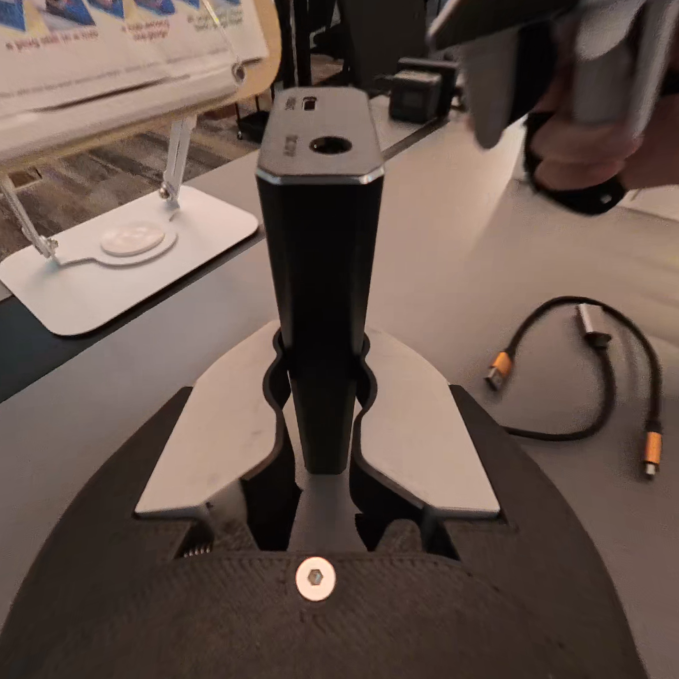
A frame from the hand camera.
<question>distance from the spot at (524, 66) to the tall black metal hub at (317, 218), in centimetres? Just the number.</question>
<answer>16</answer>
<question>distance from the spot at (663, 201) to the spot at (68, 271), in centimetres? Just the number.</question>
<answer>63</answer>
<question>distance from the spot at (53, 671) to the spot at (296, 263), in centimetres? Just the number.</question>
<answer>7</answer>
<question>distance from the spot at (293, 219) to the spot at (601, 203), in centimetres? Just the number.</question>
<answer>21</answer>
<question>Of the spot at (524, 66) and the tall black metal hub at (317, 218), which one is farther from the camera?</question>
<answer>spot at (524, 66)</answer>
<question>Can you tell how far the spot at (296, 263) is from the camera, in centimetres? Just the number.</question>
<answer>7</answer>
